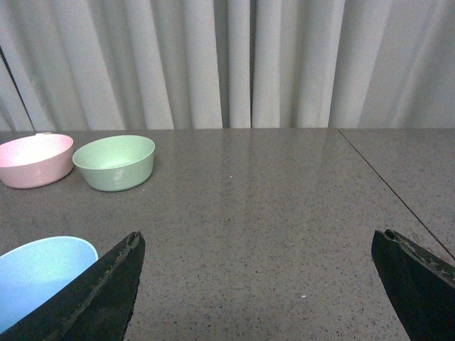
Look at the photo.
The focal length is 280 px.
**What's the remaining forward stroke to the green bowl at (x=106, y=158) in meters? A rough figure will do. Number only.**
0.35

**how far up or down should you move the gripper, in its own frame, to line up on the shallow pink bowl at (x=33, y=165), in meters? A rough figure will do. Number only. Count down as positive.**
0.12

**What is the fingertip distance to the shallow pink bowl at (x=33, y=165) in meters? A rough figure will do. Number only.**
0.41

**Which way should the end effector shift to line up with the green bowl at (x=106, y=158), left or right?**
left

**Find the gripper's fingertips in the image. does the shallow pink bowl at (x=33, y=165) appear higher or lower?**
higher

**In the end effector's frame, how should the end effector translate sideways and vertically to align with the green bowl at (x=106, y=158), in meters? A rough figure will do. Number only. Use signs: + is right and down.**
[-0.21, 0.15]

